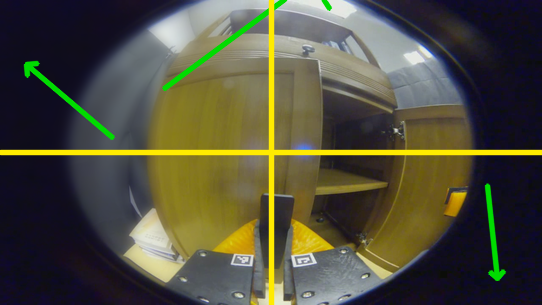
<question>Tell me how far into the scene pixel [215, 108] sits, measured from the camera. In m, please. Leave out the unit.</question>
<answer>0.164</answer>
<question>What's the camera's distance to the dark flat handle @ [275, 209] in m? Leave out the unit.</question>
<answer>0.122</answer>
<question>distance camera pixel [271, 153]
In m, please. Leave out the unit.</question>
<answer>0.157</answer>
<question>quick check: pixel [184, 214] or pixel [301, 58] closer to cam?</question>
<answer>pixel [301, 58]</answer>
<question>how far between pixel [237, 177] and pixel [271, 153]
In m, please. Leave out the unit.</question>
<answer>0.055</answer>
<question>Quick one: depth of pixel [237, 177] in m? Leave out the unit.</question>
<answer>0.163</answer>
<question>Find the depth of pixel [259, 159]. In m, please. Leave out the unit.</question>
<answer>0.159</answer>
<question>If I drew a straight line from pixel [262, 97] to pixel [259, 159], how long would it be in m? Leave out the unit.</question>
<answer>0.088</answer>
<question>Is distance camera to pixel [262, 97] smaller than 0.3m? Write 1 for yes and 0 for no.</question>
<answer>1</answer>
